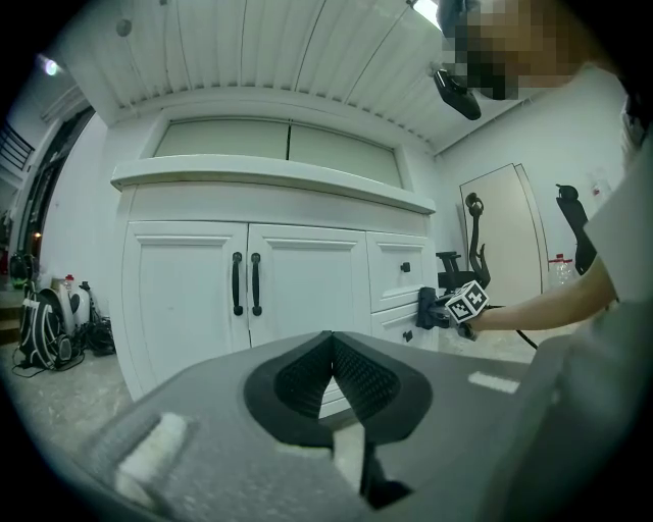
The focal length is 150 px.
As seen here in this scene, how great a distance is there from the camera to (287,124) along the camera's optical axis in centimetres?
159.3

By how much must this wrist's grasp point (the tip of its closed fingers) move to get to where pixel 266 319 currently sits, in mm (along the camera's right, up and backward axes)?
(-130, -67, -170)

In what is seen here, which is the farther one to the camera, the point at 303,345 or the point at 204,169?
the point at 204,169

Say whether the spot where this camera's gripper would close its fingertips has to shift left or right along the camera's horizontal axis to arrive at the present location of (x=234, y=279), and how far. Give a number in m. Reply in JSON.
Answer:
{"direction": "left", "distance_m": 0.176}

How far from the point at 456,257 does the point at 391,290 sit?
47.40 inches

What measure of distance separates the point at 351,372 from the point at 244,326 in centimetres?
25.8

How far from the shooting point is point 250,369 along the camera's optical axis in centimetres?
5.9

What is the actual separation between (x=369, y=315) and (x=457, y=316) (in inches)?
9.23

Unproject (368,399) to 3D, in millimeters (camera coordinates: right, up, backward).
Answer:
(22, -78, -66)

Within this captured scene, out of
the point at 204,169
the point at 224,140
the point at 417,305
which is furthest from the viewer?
the point at 224,140

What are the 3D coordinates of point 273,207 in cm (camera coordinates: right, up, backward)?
(-11.8, 10.9, -31.1)

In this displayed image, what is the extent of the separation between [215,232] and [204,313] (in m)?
0.156

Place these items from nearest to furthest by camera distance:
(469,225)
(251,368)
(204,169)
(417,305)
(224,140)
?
(251,368)
(204,169)
(417,305)
(224,140)
(469,225)

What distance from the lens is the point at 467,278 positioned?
3.727 ft

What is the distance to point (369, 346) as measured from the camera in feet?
0.274

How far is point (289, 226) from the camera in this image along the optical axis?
320 mm

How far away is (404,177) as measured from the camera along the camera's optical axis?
6.837ft

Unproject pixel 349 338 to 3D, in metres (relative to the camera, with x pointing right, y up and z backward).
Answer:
(0.013, -0.053, -0.094)

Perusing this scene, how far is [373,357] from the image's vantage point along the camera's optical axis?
0.071 meters

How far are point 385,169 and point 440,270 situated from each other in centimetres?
164.6

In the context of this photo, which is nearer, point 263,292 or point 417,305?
point 263,292

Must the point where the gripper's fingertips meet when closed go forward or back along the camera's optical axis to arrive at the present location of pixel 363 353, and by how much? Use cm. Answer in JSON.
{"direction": "back", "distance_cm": 3.4}

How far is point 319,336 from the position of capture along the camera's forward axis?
0.322ft

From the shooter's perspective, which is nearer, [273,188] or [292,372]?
[292,372]

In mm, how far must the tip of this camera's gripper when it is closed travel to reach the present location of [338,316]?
247

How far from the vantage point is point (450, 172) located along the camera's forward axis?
223.3 cm

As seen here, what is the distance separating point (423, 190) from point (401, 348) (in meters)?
2.685
